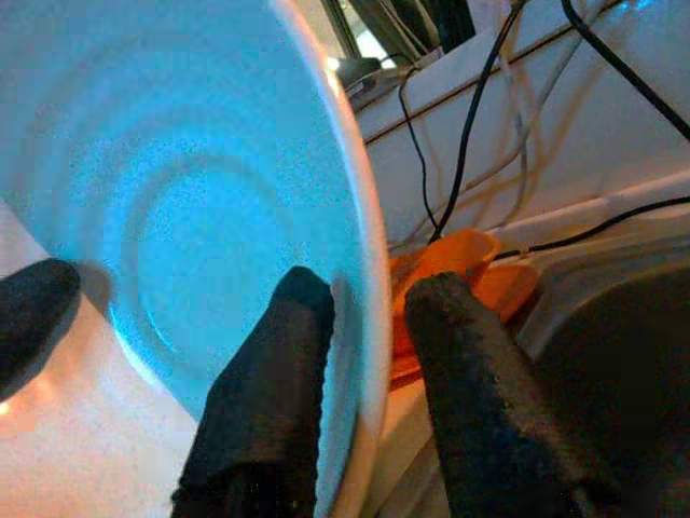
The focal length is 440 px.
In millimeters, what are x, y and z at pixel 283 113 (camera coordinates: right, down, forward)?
(-15, -33, 102)

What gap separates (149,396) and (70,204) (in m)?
0.07

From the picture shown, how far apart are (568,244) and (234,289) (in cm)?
40.5

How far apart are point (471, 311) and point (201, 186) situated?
0.09 metres

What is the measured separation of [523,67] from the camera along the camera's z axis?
0.41 m

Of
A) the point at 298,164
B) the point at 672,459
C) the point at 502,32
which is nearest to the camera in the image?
the point at 298,164

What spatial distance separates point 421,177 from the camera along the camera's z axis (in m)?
0.53

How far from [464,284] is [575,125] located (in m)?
0.40

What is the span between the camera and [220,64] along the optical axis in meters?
0.11

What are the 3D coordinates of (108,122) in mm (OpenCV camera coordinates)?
(-75, -42, 136)

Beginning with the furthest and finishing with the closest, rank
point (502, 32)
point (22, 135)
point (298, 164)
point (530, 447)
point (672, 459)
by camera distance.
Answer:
point (502, 32)
point (672, 459)
point (22, 135)
point (298, 164)
point (530, 447)

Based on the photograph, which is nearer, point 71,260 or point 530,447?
point 530,447

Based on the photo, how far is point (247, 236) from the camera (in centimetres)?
13.0

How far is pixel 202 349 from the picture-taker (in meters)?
0.14

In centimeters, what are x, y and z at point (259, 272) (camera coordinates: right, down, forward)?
(-2.6, 0.5, 13.0)

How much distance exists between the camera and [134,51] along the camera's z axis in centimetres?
11.8

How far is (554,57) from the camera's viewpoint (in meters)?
0.40

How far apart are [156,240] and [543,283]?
0.34 meters

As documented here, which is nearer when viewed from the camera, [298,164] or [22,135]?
[298,164]

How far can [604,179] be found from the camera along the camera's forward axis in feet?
1.38

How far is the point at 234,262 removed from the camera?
13.4cm

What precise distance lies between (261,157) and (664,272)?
13.24 inches
